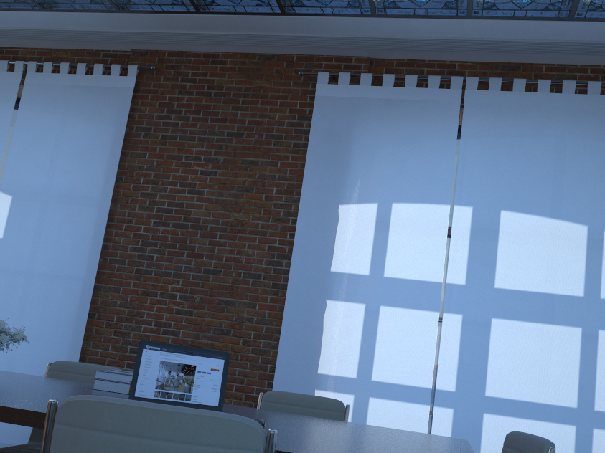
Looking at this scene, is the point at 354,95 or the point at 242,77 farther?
the point at 242,77

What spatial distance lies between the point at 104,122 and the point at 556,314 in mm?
4501

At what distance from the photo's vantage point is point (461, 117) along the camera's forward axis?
5.86m

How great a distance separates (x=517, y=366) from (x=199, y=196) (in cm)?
318

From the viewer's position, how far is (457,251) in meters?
5.25

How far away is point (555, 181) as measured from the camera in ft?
17.1

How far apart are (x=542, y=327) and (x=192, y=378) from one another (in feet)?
10.8

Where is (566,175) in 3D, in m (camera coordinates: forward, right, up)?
(5.22, 2.19, 0.43)

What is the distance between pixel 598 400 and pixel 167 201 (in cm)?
408

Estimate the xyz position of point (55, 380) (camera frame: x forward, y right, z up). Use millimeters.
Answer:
(3749, -1449, -910)

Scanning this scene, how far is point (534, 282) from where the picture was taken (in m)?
5.06

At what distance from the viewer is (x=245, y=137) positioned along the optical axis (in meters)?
6.03

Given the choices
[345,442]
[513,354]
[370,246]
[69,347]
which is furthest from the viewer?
[69,347]

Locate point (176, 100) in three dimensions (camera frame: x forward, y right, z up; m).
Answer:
(6.29, -1.22, 1.22)

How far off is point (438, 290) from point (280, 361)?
1.46 m

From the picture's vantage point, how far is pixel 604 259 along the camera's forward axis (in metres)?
4.99

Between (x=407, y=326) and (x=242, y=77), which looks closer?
(x=407, y=326)

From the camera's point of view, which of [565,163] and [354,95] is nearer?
[565,163]

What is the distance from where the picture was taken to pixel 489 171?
17.6 ft

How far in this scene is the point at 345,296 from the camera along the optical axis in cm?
536

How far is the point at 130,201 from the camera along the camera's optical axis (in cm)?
612

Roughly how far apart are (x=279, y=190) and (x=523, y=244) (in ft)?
7.15

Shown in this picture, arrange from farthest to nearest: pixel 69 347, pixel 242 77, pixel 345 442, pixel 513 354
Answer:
pixel 242 77 → pixel 69 347 → pixel 513 354 → pixel 345 442
